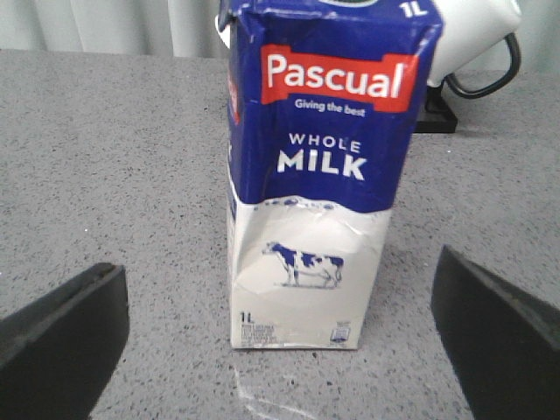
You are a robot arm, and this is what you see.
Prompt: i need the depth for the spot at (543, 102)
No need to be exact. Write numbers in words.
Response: Fifty-one centimetres

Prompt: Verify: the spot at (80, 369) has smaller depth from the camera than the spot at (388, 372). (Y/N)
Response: Y

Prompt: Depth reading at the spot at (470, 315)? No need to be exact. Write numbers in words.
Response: Nine centimetres

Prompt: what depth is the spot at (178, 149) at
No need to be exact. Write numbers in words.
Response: Forty-one centimetres

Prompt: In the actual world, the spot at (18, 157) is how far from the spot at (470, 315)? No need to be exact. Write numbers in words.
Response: Forty-one centimetres

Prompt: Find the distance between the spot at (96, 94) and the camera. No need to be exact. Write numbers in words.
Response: Forty-nine centimetres

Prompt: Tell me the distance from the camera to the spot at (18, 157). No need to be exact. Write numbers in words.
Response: Thirty-nine centimetres

